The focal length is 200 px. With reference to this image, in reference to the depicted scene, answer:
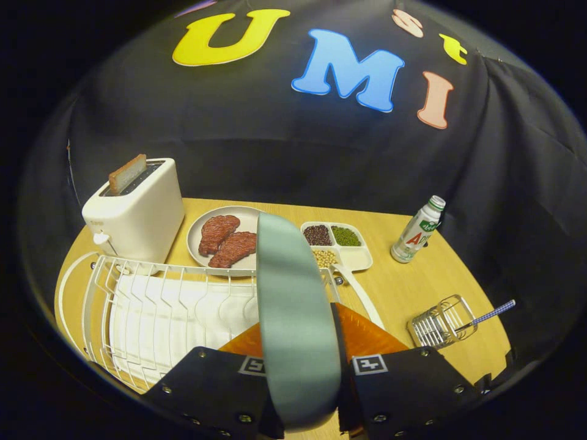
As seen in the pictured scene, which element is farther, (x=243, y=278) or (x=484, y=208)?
(x=484, y=208)

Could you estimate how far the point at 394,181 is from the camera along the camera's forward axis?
0.698 meters

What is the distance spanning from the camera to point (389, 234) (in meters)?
0.540

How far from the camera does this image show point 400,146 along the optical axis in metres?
0.613

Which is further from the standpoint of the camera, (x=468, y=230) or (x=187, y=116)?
(x=468, y=230)

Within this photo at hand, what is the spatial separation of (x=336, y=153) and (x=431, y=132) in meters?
0.428

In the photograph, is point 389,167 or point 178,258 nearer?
point 178,258

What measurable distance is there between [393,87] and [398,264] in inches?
25.43

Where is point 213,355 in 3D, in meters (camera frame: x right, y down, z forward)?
(-0.038, 0.067, 0.063)

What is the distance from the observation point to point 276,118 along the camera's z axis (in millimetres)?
491

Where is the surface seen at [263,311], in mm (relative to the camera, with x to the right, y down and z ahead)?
(-13, 41, 71)

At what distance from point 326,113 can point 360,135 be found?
0.466ft

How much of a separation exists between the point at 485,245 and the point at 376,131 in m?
0.710

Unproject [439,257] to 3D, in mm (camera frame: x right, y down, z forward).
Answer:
(434, 126, 473)

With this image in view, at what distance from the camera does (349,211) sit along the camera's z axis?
0.619 meters

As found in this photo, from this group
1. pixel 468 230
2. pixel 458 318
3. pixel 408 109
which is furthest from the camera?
pixel 468 230

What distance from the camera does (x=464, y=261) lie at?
2.127 ft

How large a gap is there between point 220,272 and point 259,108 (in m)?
0.473

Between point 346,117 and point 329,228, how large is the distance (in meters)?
0.395

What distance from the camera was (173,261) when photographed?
33.6 centimetres

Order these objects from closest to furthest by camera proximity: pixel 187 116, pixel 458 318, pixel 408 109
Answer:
pixel 458 318 < pixel 187 116 < pixel 408 109

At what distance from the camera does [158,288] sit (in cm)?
27.5

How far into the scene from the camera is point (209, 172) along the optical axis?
54.7 centimetres
